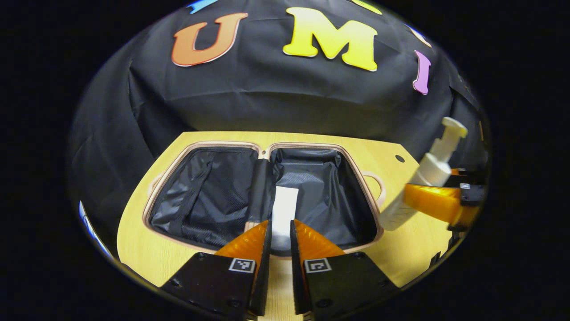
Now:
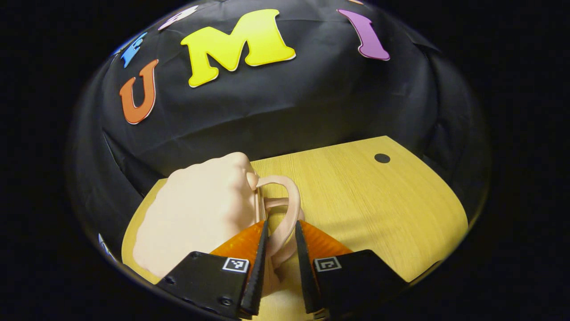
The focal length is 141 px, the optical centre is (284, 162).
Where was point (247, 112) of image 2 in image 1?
[326, 94]
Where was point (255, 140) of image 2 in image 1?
[320, 117]
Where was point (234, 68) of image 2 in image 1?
[331, 57]
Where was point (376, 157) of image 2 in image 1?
[396, 156]
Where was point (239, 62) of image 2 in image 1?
[337, 55]
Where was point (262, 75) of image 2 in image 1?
[349, 72]
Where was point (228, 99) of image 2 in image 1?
[316, 77]
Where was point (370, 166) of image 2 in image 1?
[392, 162]
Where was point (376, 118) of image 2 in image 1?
[400, 130]
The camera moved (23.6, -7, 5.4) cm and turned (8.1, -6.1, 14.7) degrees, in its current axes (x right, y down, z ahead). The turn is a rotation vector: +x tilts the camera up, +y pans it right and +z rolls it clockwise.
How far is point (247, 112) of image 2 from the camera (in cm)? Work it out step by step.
Same point in image 1: (326, 94)
Lens distortion: too large to triangulate
Estimated depth ≈ 38.8 cm
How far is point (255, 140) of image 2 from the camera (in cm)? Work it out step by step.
Same point in image 1: (320, 117)
Lens distortion: too large to triangulate
Estimated depth ≈ 44.6 cm
